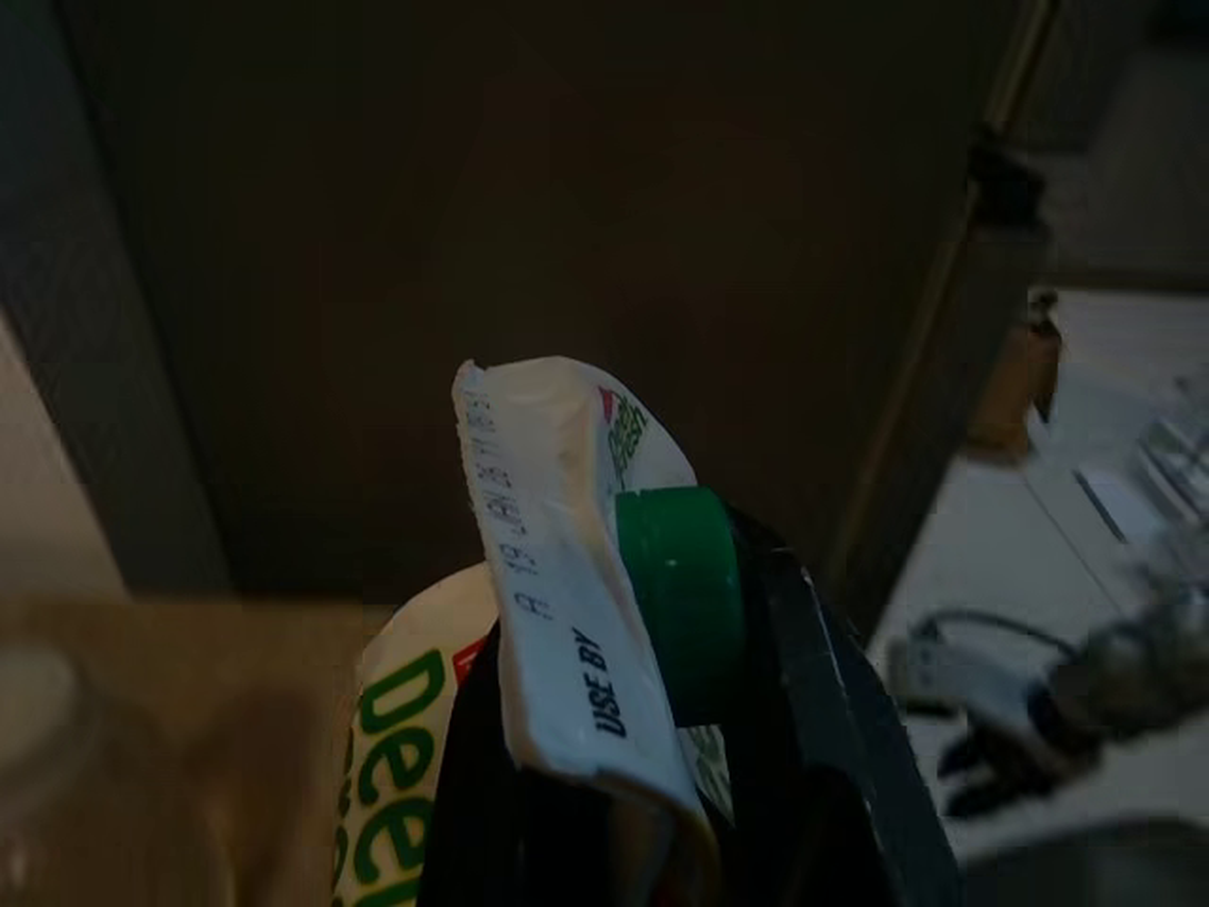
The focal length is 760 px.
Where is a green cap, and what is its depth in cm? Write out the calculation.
Position in the image: (673, 530)
Edges: (665, 490), (714, 722)
Size in the image = √((714 − 665)² + (722 − 490)²) = 237 px
Physical size ≈ 2.5 cm
Depth = focal length × physical size / size in the image = 760 × 2.5 / 237 = 8.0 cm
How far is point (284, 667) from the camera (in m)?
0.34
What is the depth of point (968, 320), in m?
0.50
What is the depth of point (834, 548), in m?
0.61
